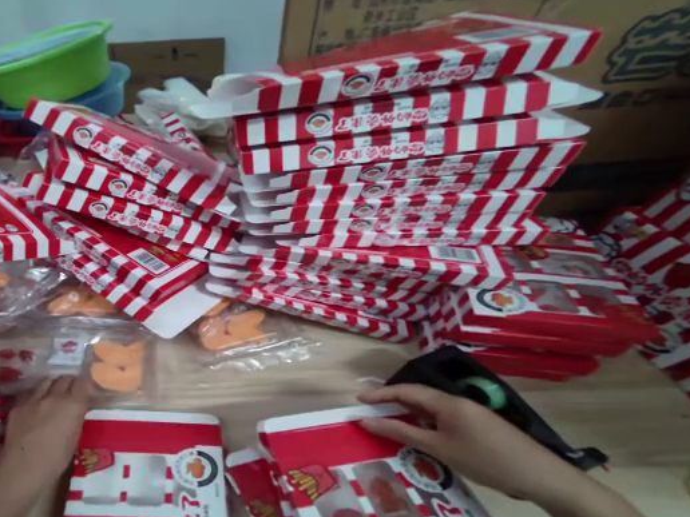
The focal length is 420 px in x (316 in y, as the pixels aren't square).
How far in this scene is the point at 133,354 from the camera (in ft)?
1.326

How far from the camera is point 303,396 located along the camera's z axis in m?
0.440

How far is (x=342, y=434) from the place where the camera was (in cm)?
33.3

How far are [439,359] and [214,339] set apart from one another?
0.217 meters

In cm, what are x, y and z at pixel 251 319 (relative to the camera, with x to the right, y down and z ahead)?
(-10.3, 9.4, 48.8)

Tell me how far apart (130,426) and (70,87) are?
2.529 ft

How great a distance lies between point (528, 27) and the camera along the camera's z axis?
0.349 meters

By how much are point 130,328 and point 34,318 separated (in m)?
0.115

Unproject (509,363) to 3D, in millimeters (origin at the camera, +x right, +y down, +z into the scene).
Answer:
(155, 147, 535)

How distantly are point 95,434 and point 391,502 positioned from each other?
0.244 metres

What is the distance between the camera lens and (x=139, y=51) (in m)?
1.552

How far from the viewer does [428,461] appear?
1.133 ft

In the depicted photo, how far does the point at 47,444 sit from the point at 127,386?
126 mm

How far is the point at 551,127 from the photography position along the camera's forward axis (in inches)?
15.24

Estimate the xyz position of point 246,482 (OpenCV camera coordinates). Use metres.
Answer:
(-0.073, 0.244, 0.330)

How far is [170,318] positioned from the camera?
0.407 metres

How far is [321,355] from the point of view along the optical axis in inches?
19.47
